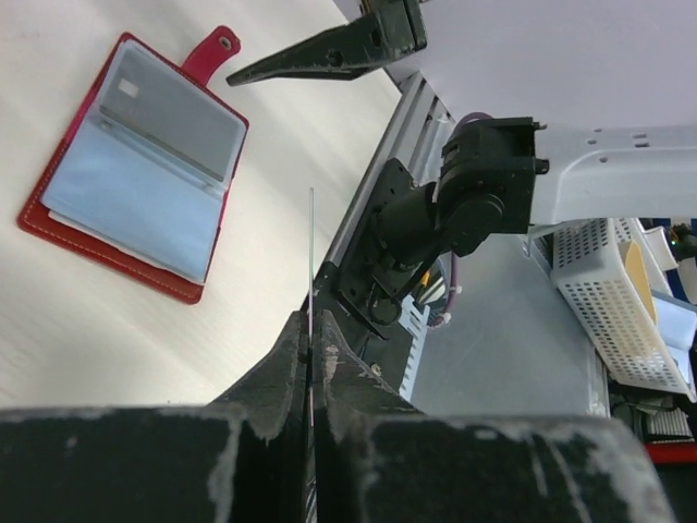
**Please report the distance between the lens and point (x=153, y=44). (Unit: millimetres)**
I'd estimate 315mm.

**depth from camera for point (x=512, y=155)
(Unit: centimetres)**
Estimated at 34.4cm.

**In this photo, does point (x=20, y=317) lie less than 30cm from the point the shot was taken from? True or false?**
true

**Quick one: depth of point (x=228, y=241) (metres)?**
It's 0.311m away.

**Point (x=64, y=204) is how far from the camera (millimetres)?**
Point (x=64, y=204) sits about 228mm away.

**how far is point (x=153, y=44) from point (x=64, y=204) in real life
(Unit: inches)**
approx 5.9in

